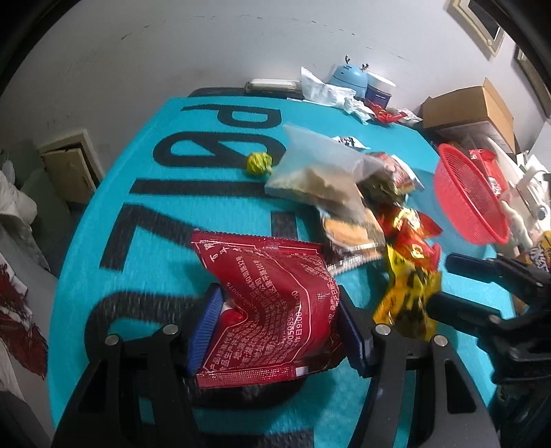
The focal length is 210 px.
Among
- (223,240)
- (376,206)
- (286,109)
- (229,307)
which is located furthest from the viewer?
(286,109)

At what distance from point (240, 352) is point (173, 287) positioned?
0.298ft

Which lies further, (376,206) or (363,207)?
(376,206)

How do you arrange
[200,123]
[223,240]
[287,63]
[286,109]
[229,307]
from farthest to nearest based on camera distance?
[287,63]
[286,109]
[200,123]
[223,240]
[229,307]

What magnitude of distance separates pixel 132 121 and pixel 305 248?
638 mm

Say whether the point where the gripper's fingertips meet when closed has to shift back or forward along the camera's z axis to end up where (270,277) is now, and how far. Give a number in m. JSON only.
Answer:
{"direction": "back", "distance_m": 0.033}

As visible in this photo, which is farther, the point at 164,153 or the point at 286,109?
the point at 286,109

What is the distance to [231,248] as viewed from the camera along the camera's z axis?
0.116 m

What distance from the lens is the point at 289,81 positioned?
392 mm

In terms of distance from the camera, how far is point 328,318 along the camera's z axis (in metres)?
0.090

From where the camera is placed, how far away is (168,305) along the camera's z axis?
0.437 feet

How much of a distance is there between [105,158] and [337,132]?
0.752m

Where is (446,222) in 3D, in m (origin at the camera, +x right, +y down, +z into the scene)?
(0.251, -0.015, 0.233)

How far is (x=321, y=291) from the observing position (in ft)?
0.309

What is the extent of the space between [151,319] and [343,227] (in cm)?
16.5

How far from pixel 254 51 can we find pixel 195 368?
1.785 feet

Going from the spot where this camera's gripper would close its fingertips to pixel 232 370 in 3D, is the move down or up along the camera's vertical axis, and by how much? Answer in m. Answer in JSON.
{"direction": "down", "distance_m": 0.020}

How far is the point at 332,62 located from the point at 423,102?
29.9 centimetres

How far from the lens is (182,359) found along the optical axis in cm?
6.0

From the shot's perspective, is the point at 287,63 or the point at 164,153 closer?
the point at 164,153

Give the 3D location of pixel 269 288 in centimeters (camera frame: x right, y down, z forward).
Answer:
(-0.2, 2.5, 9.4)

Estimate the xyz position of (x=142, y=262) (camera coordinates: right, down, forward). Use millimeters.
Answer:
(-107, 24, 147)

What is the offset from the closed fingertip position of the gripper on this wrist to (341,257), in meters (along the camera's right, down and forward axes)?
(0.051, -0.016, 0.023)

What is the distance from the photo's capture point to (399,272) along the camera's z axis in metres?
0.139

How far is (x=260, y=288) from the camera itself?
0.095 metres

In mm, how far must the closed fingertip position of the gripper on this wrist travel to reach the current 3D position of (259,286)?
36

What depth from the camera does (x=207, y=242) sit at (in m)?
0.122
